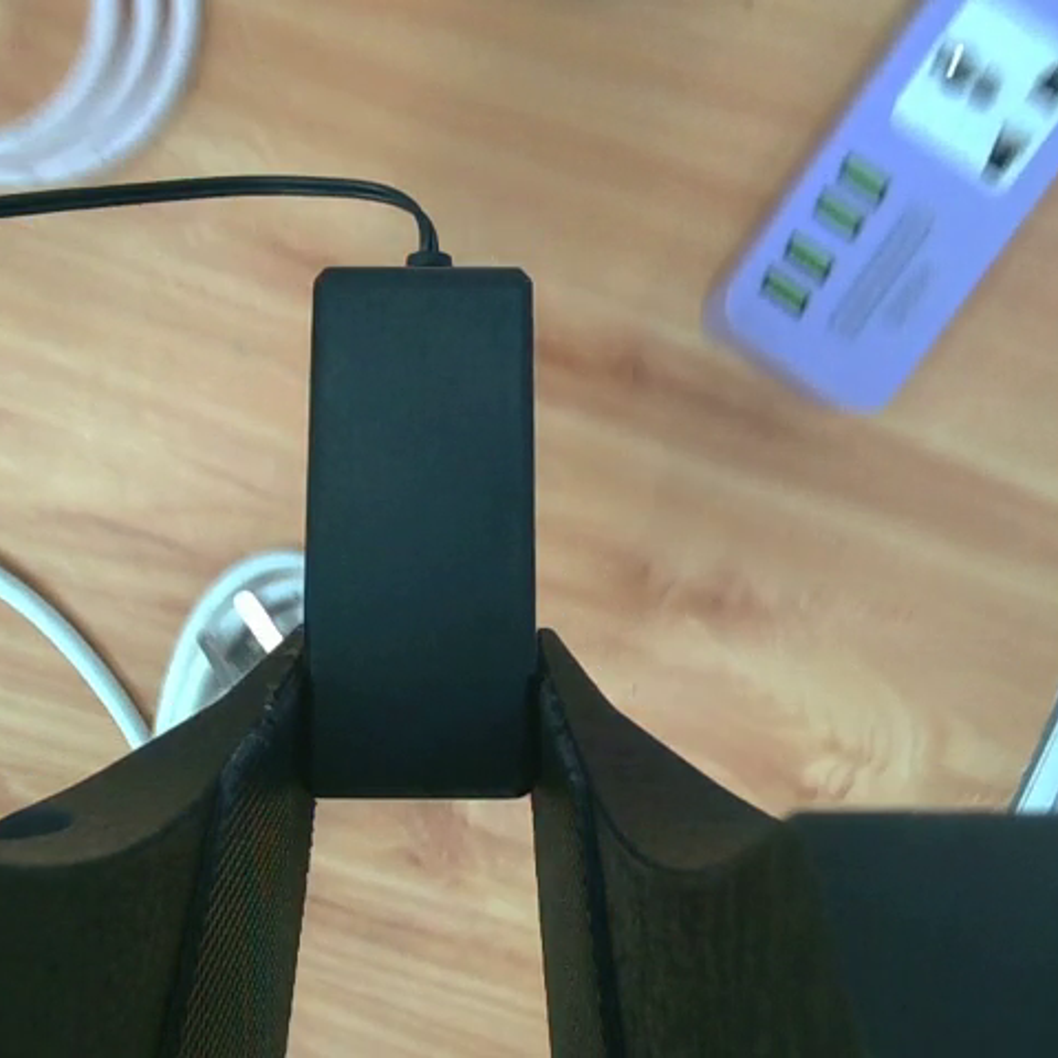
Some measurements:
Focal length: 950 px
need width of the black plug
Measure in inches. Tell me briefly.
Best guess: 1.2 inches.
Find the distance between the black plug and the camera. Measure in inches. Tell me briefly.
Roughly 4.9 inches.
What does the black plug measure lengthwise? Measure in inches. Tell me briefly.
Somewhere around 2.7 inches.
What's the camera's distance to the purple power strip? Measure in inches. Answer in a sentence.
The depth is 8.7 inches.
